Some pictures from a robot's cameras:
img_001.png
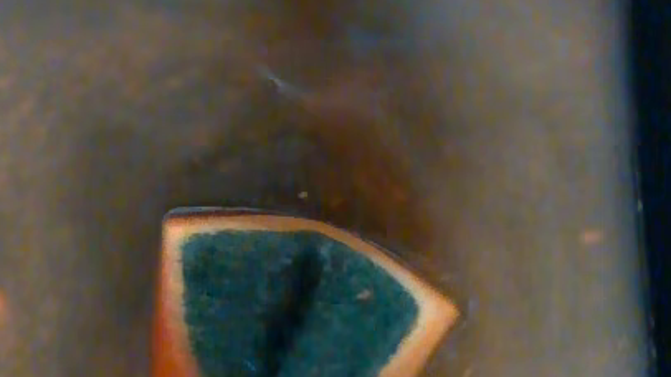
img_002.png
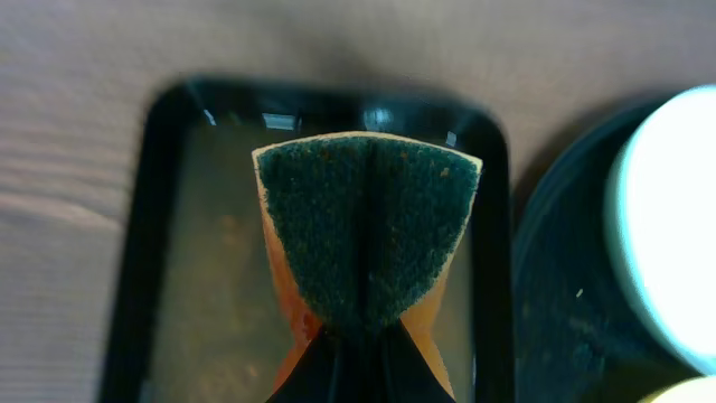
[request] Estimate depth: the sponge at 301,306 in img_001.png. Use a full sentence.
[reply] The depth of the sponge at 301,306 in img_001.png is 8.3 cm.
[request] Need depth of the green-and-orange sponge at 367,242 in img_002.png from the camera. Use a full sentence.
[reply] The camera is separated from the green-and-orange sponge at 367,242 in img_002.png by 7.8 cm.
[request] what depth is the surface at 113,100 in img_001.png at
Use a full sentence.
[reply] The image puts the surface at 113,100 in img_001.png at a depth of 10.8 cm.
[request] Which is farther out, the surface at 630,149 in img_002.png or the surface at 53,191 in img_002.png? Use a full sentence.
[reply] Depth comparison of the surface at 630,149 in img_002.png and the surface at 53,191 in img_002.png: the farther is the surface at 630,149 in img_002.png.
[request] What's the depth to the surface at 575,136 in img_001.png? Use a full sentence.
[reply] The camera sees the surface at 575,136 in img_001.png at a depth of 11.4 cm.
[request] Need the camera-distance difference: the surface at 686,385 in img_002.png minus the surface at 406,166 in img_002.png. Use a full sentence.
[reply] From the camera, the surface at 686,385 in img_002.png is more distant than the surface at 406,166 in img_002.png by 13.7 cm.
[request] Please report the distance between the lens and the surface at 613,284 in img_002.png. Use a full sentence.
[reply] The image puts the surface at 613,284 in img_002.png at a depth of 22.8 cm.
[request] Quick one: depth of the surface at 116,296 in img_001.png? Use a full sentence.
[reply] The surface at 116,296 in img_001.png is at a depth of 10.4 cm.
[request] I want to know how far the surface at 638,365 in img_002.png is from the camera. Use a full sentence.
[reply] The surface at 638,365 in img_002.png lies at roughly 22.0 cm from the camera.
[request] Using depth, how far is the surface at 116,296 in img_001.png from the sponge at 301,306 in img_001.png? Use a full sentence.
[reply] The real-world distance between the surface at 116,296 in img_001.png and the sponge at 301,306 in img_001.png is approximately 4.5 cm.
